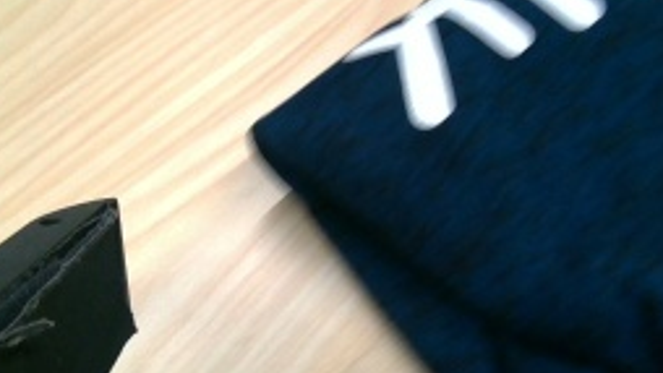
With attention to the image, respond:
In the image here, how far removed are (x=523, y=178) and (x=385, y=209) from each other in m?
0.035

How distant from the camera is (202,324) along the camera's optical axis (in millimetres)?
153

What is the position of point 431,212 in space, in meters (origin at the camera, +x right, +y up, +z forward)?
(0.025, -0.006, 0.137)

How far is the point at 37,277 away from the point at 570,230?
110 mm

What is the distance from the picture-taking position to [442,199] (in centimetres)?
13.7

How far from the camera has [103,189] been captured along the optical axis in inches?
6.98

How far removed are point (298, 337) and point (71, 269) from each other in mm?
86

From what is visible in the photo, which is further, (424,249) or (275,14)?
(275,14)

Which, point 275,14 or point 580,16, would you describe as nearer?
point 580,16

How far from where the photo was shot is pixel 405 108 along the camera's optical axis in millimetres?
146

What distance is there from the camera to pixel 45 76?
7.99 inches

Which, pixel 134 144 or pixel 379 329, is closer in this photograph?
pixel 379 329

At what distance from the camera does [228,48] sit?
20.8cm

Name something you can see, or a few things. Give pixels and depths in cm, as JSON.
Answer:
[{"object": "garment", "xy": [635, 139], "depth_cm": 14.1}]

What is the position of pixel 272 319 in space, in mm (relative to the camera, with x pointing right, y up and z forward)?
(-16, -36, 154)

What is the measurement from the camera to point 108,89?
0.199 metres

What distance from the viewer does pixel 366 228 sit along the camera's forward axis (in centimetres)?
14.8

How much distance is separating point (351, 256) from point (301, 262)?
0.015 metres
